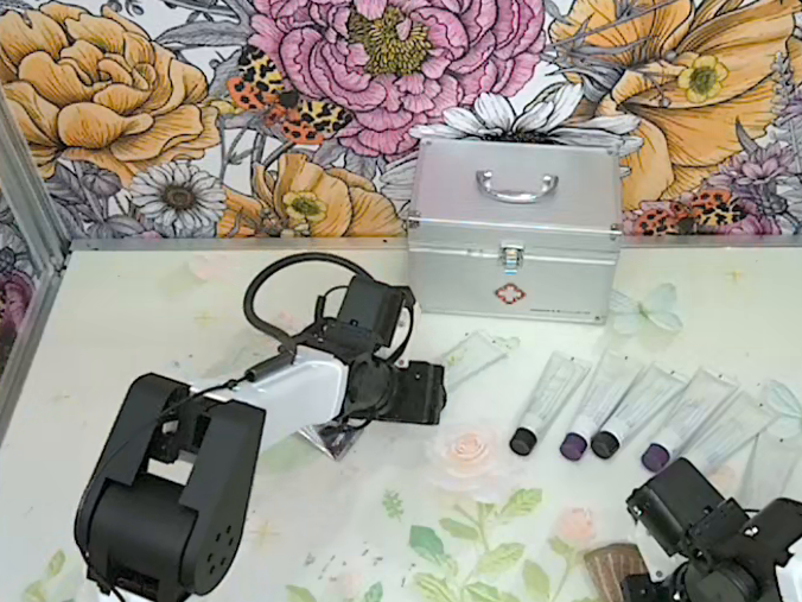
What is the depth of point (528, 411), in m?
1.045
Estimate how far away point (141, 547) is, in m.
0.582
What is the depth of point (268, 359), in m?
0.692
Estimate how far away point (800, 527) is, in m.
0.632
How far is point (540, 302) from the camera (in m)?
1.135
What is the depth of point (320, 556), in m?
0.944
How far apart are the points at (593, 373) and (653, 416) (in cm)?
9.1
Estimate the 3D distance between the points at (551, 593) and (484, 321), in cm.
36.5
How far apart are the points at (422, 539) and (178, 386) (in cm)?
42.4
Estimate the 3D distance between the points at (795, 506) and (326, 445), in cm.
54.3
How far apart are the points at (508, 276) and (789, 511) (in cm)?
51.0
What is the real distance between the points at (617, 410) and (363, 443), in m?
0.296
